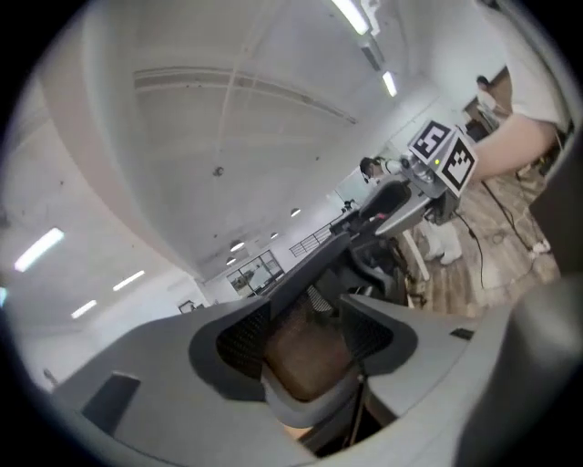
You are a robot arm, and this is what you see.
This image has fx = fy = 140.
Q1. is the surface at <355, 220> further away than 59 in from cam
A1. no

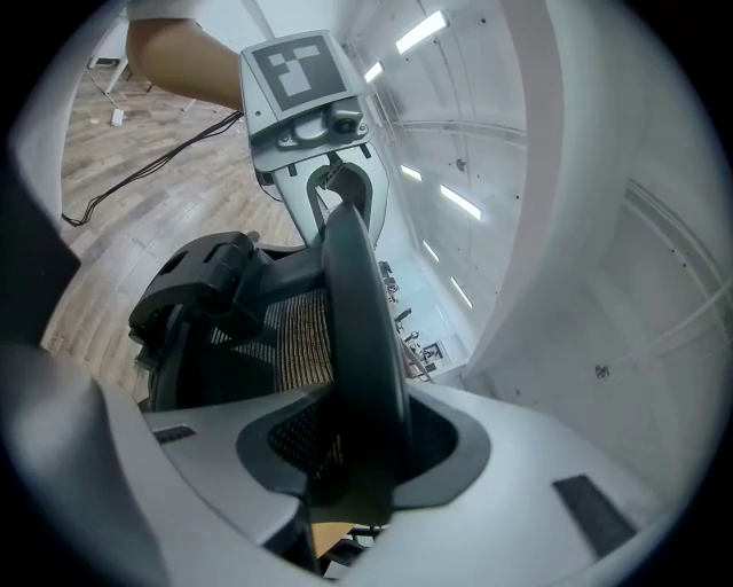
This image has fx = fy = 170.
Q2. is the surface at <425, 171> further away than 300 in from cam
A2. no

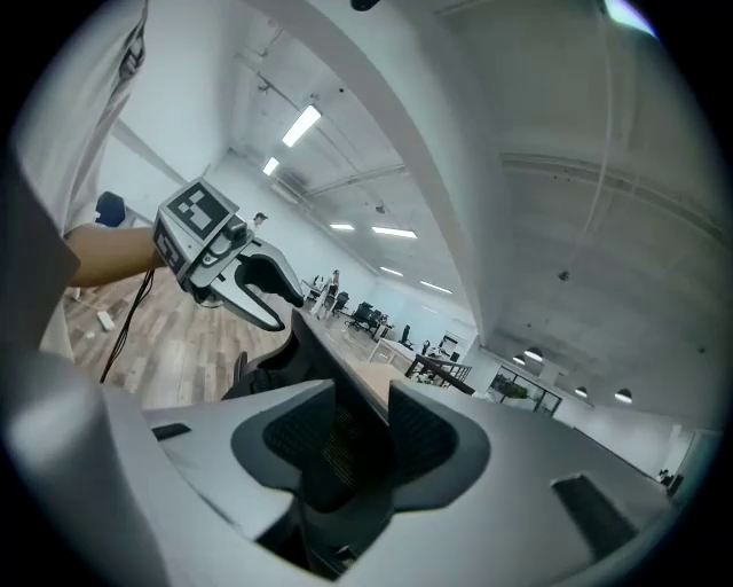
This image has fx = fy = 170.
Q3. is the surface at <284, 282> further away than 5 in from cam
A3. yes

